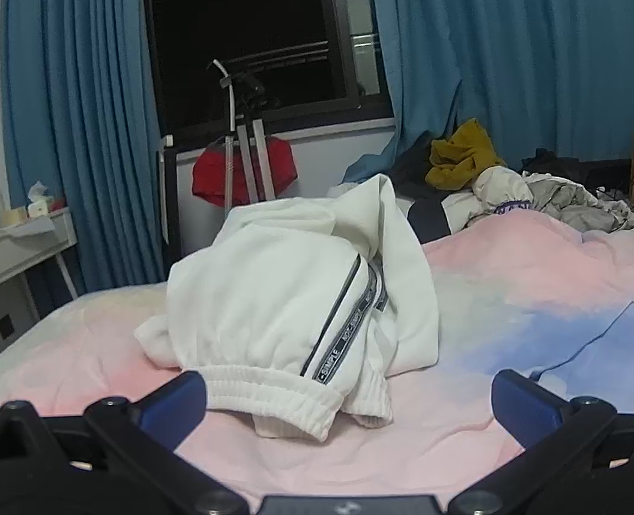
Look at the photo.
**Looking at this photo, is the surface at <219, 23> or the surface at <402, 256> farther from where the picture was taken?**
surface at <219, 23>

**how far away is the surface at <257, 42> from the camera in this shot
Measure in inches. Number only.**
74.1

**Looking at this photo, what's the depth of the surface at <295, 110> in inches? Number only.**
73.0

